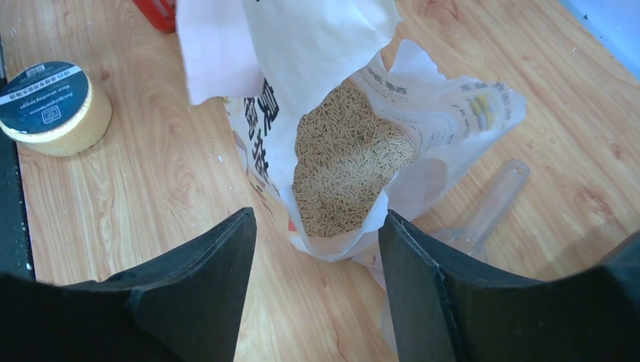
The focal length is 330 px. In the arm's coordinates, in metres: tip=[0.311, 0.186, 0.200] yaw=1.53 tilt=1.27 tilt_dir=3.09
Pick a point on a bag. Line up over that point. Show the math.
Bag: pixel (318, 39)
Spot straight below the gripper: (307, 269)
Offset right in the picture ≈ 0.006 m
Offset up in the picture ≈ 0.054 m
Picture right, in the arm's axes = (cos(yaw), sin(yaw)) = (cos(1.53), sin(1.53)) = (0.041, 0.999)
Picture up, in the arm's axes = (-sin(yaw), cos(yaw)) = (-0.999, 0.041)
Move = offset right * picture right + offset up * picture up = 0.006 * (0.041, 0.999) + 0.054 * (-0.999, 0.041) = (-0.054, 0.008) m
Goal = tip + move = (0.311, 0.186) + (-0.054, 0.008) = (0.257, 0.194) m
Distance to move = sqrt((-0.054)^2 + 0.008^2) = 0.055 m
Lined up to begin with (within 0.02 m)? 0.055 >= 0.02, so no
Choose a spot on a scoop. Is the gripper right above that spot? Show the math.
Scoop: pixel (467, 237)
Spot straight below the gripper: (307, 269)
Offset right in the picture ≈ 0.162 m
Offset up in the picture ≈ 0.031 m
Picture right, in the arm's axes = (cos(yaw), sin(yaw)) = (cos(1.53), sin(1.53)) = (0.041, 0.999)
Picture up, in the arm's axes = (-sin(yaw), cos(yaw)) = (-0.999, 0.041)
Move = offset right * picture right + offset up * picture up = 0.162 * (0.041, 0.999) + 0.031 * (-0.999, 0.041) = (-0.024, 0.163) m
Goal = tip + move = (0.311, 0.186) + (-0.024, 0.163) = (0.287, 0.349) m
Distance to move = sqrt((-0.024)^2 + 0.163^2) = 0.165 m
Lined up (within 0.02 m)? 0.165 >= 0.02, so no
